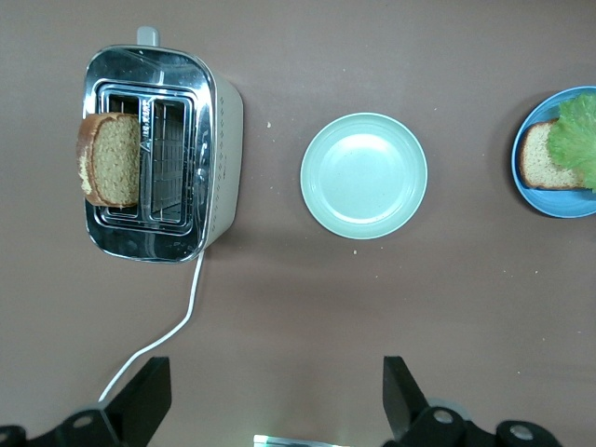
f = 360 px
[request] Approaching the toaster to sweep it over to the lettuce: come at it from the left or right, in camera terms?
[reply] Left
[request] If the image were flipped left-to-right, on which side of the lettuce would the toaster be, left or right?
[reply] Right
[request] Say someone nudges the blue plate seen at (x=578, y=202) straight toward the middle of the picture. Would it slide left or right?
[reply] Left
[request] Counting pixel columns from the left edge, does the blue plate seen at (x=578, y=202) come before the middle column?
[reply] No
